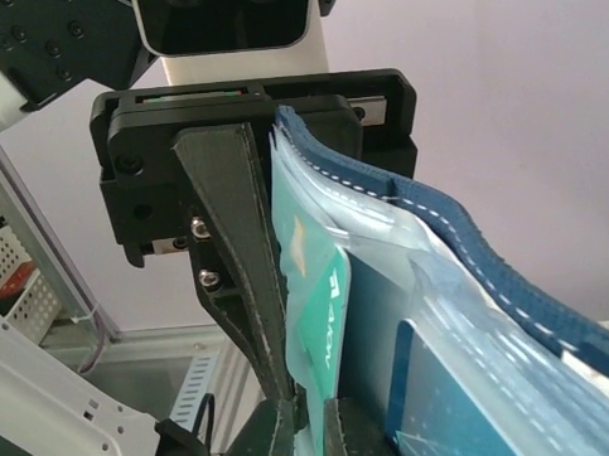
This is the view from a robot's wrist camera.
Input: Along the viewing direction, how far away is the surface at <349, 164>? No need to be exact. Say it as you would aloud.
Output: ten centimetres
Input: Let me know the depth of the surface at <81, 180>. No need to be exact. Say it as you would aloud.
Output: sixty-seven centimetres
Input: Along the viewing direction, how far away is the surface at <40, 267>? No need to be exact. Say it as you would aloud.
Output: seventy-four centimetres
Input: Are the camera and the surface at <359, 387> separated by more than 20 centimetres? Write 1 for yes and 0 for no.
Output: 0
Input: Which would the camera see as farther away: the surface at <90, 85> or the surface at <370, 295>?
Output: the surface at <90, 85>
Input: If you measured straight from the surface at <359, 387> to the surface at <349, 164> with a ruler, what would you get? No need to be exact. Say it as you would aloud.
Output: four centimetres
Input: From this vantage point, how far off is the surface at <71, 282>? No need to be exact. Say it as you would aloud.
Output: seventy-six centimetres
